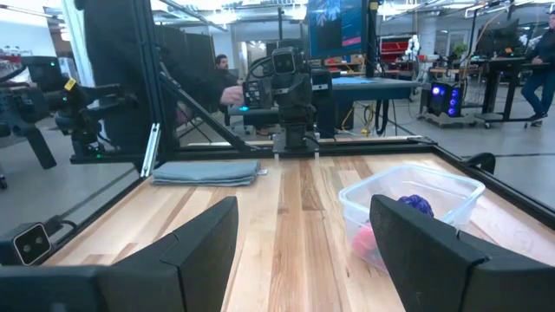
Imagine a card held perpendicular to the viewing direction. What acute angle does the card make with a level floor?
approximately 70°

